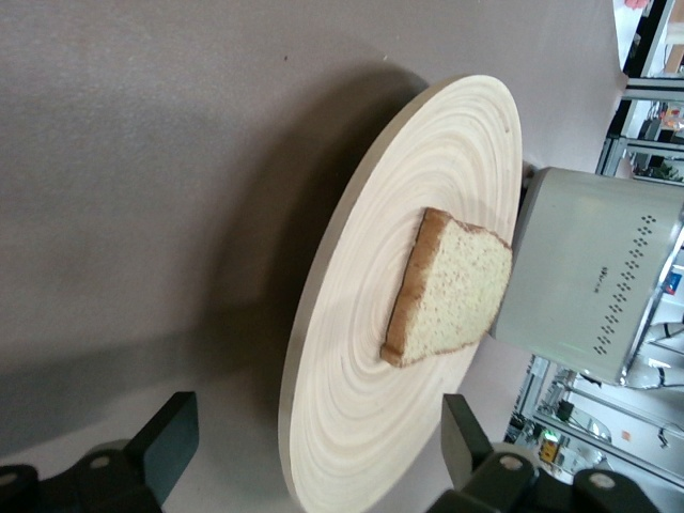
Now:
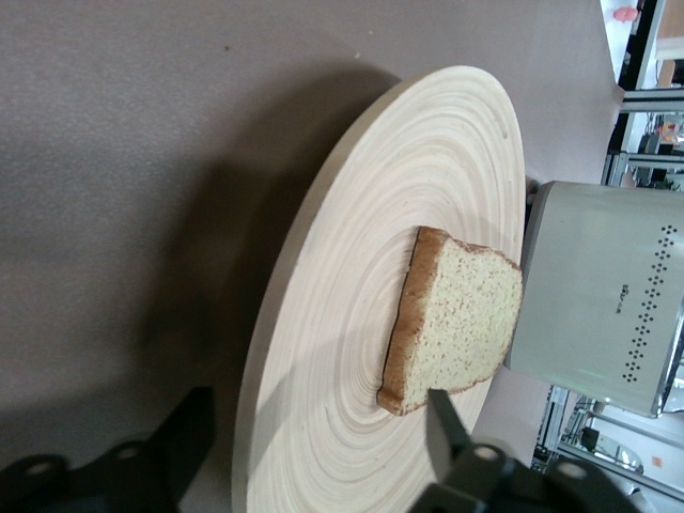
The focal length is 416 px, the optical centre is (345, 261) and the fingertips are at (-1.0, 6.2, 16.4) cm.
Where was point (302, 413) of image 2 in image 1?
[324, 358]
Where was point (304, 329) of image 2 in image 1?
[332, 290]
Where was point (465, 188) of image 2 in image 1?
[468, 175]
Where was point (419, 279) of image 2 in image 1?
[423, 253]
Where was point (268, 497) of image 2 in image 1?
[301, 422]
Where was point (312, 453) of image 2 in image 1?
[329, 393]
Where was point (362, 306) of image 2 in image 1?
[375, 274]
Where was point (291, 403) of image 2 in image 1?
[318, 348]
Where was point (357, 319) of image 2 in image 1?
[370, 284]
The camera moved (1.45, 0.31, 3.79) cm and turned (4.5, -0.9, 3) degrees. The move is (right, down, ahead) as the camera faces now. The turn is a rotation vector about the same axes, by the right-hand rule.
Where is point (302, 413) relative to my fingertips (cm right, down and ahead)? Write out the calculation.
In image 1: (324, 358)
Lens distortion: small
With the camera's turn undone = (324, 358) rotated by (-4.5, 0.9, -3) degrees = (336, 394)
Shift in x = 336 - 302 = 34 px
Pixels from centre = 336 - 345 = -9 px
Depth = (focal length · move right - pixels from centre · move ahead) / shift = (416 · 1.45 - (-9) · 3.79) / 34 = (603.2 - (-34.11)) / 34 = 637.31 / 34 = 18.7 cm
Right of the camera = (x - centre x) · depth / focal length = (302 - 345) · 18.7 / 416 = -1.9 cm
Down from the camera = (y - centre y) · depth / focal length = (413 - 261) · 18.7 / 416 = 6.8 cm
From the fingertips = (right, down, depth) - fingertips = (-1.9, 6.8, 18.7) - (-1.0, 6.2, 16.4) = (-0.9, 0.6, 2.3) cm
If I closed now, would that point be between the fingertips? no
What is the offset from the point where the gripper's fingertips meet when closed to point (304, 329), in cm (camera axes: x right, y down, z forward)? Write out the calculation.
In image 1: (332, 290)
Lens distortion: small
With the camera's turn undone = (332, 290) rotated by (-4.5, 0.9, -3) degrees = (341, 324)
Shift in x = 341 - 304 = 37 px
Pixels from centre = 341 - 345 = -4 px
Depth = (focal length · move right - pixels from centre · move ahead) / shift = (416 · 1.45 - (-4) · 3.79) / 37 = (603.2 - (-15.16)) / 37 = 618.36 / 37 = 16.7 cm
Right of the camera = (x - centre x) · depth / focal length = (304 - 345) · 16.7 / 416 = -1.6 cm
Down from the camera = (y - centre y) · depth / focal length = (329 - 261) · 16.7 / 416 = 2.7 cm
From the fingertips = (right, down, depth) - fingertips = (-1.6, 2.7, 16.7) - (-1.0, 6.2, 16.4) = (-0.6, -3.5, 0.3) cm
If I closed now, would that point be between the fingertips? no
